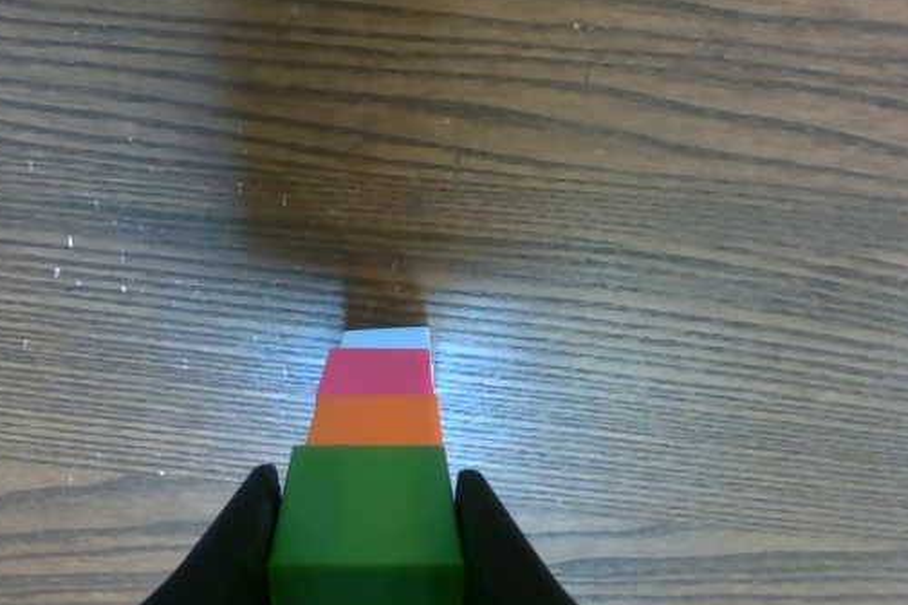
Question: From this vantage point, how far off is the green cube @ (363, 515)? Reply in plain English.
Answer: Estimated at 8.2 centimetres.

